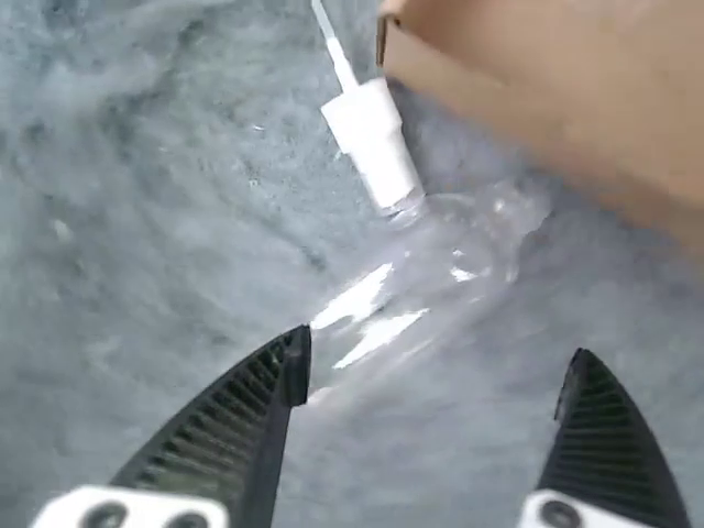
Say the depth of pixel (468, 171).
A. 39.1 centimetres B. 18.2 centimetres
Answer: B
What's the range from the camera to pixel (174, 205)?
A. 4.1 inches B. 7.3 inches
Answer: B
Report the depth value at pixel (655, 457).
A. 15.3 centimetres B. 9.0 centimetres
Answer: B
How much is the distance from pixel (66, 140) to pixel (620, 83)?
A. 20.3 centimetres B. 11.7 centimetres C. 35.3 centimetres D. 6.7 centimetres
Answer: A
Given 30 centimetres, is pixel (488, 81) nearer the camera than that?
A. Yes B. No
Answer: A
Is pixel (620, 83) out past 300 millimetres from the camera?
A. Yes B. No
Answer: B
